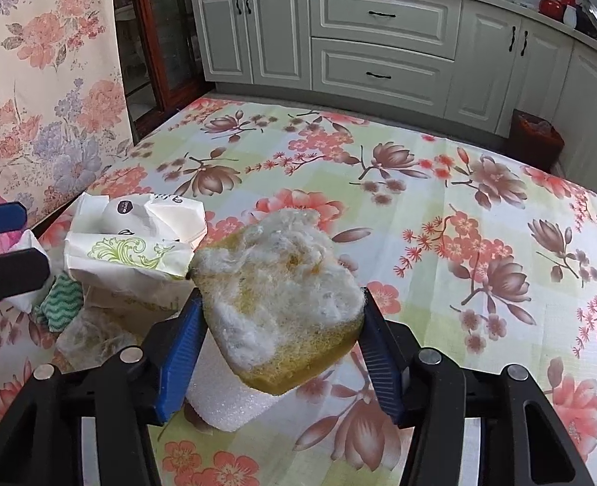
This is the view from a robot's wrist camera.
Input: Find the depth of the sponge @ <278, 305>.
Output: Approx. 11 centimetres.
Input: Depth of point <505, 111> from the viewer?
Output: Approx. 121 centimetres.
Input: What's the difference between how far point <198, 35> is and how far point <479, 337> is from the camera?
Output: Approx. 137 centimetres.
Input: If I'm looking through this camera, how far away is point <53, 264>?
Output: Approx. 24 centimetres.
Input: Is point <101, 153> farther from the camera than point <95, 245>, or is it the other way around?
Output: Point <101, 153>.
Input: What distance is point <531, 187> from the camera at?
Output: Approx. 29 centimetres.
